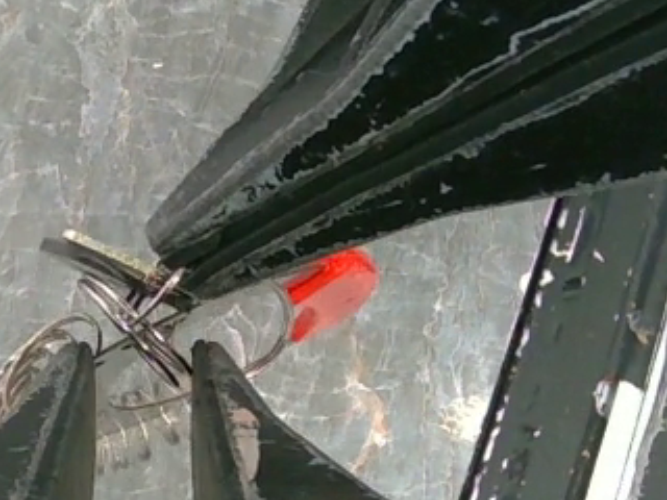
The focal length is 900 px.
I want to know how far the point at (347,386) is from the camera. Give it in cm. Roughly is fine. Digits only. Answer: 45
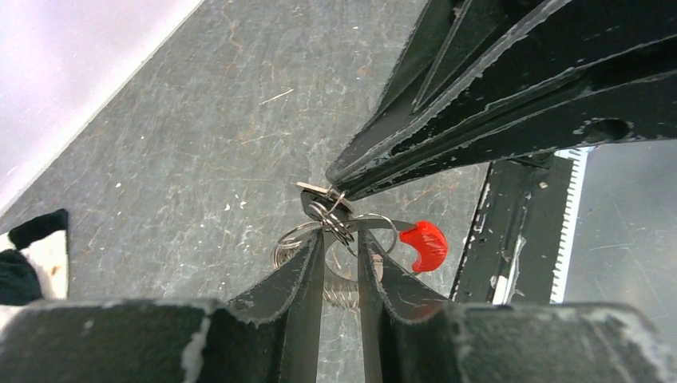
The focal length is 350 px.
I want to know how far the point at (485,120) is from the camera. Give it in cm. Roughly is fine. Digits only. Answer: 9
